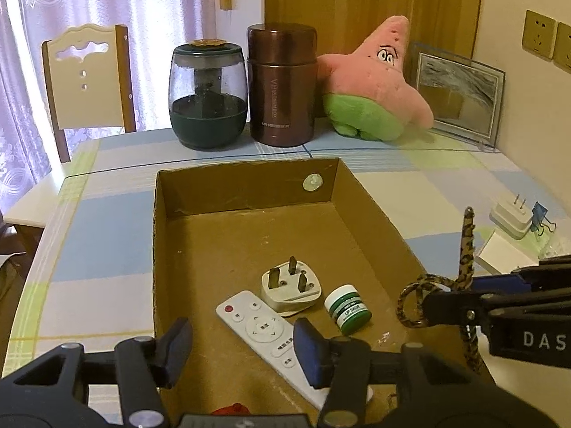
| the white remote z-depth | 25 cm |
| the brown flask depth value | 45 cm |
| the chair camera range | 95 cm |
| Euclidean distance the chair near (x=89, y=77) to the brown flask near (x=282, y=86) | 84 cm |
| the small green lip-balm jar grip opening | 3 cm |
